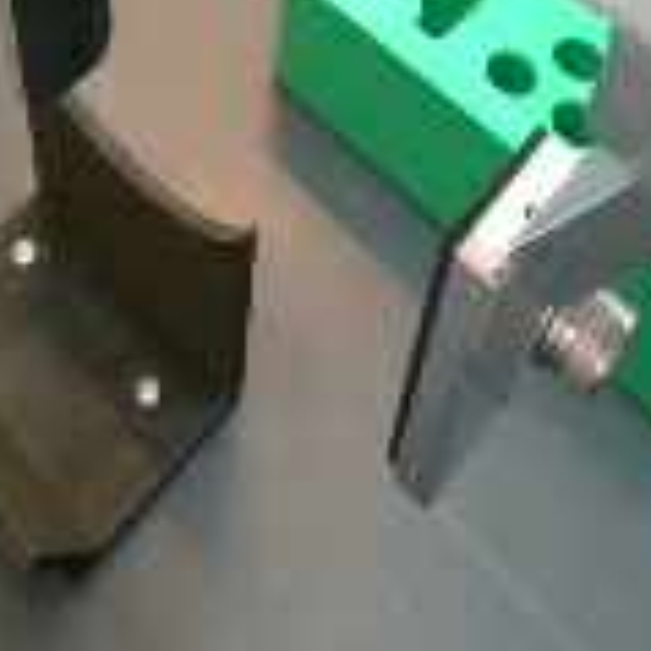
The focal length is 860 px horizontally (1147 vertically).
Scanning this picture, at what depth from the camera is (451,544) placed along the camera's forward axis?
12.85 inches

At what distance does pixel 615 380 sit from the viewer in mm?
371

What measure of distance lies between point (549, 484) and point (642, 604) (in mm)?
45

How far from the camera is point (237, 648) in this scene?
11.60 inches

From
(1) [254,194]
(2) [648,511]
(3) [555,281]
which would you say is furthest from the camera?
(1) [254,194]

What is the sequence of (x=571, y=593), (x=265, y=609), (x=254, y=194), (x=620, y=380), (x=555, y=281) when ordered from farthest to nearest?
(x=254, y=194) → (x=620, y=380) → (x=571, y=593) → (x=265, y=609) → (x=555, y=281)

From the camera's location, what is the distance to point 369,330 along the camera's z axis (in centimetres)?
36.9

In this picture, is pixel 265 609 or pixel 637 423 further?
pixel 637 423

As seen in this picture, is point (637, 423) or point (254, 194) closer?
point (637, 423)

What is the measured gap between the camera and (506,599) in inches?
12.57

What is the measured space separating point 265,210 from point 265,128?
0.041m

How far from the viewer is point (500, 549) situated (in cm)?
32.9

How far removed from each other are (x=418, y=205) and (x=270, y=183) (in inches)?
2.67

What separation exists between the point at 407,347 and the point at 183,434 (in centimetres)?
10.1

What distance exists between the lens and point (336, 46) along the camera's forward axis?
0.398 m

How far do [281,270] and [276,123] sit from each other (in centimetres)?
7.0

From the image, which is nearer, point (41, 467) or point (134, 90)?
point (41, 467)

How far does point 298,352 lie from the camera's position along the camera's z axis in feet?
1.176

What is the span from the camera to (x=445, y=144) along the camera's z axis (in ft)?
1.249

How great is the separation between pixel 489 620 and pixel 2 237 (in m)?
0.229

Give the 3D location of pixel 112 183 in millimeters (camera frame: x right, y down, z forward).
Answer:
(-82, -41, 323)

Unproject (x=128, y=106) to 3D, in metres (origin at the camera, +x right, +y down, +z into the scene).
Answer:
(-0.097, -0.080, 0.414)

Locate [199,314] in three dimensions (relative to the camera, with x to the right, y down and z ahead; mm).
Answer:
(-48, -3, 323)
